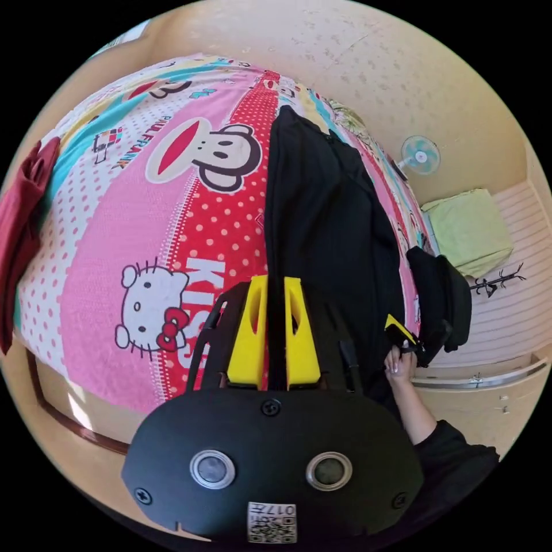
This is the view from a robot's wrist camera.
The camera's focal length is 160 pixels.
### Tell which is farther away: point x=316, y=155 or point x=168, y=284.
Probably point x=316, y=155.

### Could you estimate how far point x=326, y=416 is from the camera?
Looks like 4.3 cm.

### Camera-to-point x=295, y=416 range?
4.3 cm.

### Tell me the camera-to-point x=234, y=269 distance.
16.4 cm or so.

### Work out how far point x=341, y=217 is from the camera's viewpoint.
26.6 cm.

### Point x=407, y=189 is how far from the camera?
Estimated at 95.8 cm.

